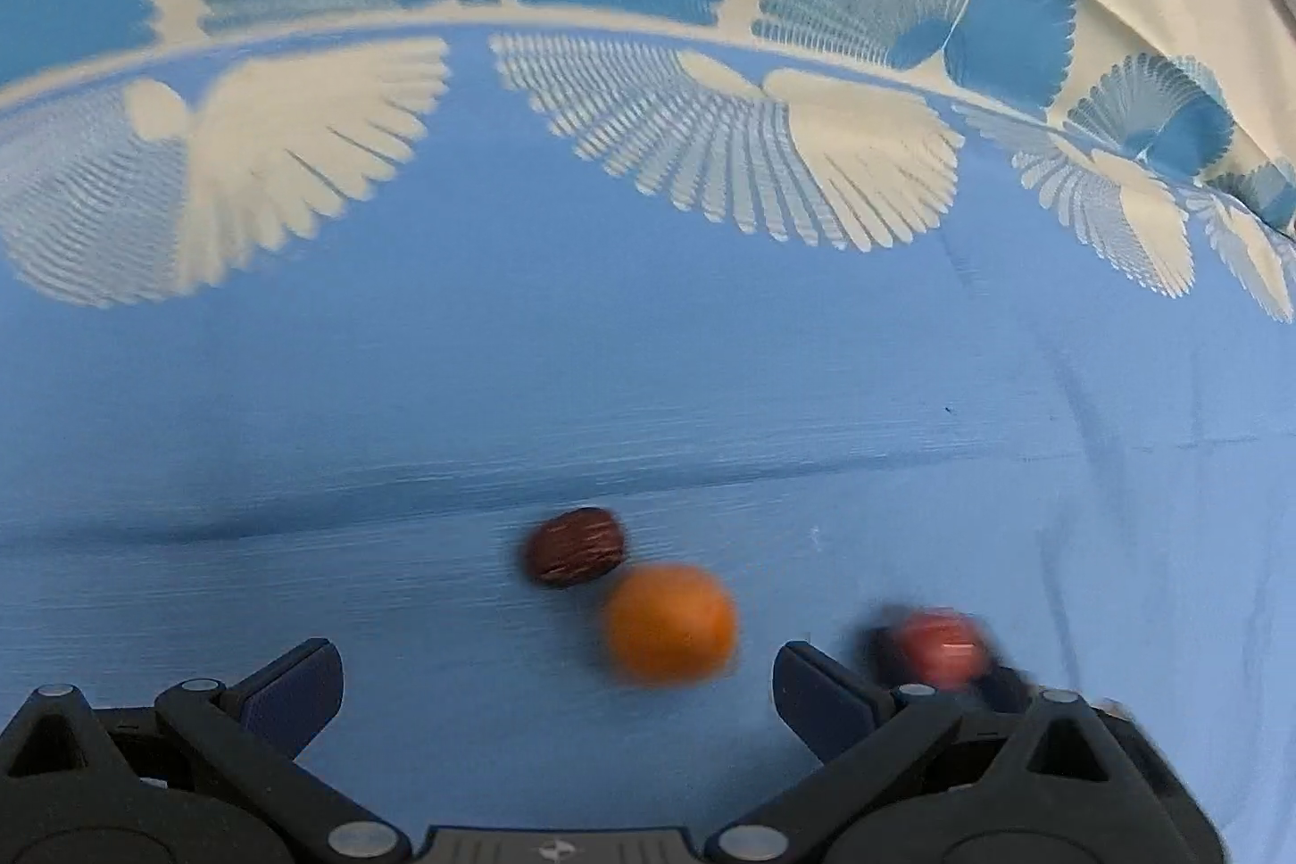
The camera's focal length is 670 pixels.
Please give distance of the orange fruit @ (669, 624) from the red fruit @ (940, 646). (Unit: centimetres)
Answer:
Roughly 9.4 cm.
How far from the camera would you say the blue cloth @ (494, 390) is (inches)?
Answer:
Around 9.0 in.
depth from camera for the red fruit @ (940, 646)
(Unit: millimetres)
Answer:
The red fruit @ (940, 646) sits about 185 mm away.
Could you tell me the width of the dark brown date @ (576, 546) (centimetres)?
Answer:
Probably around 2.2 cm.
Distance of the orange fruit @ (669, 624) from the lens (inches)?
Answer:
Somewhere near 7.0 in.
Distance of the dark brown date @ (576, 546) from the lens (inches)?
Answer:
Depth: 7.7 in.
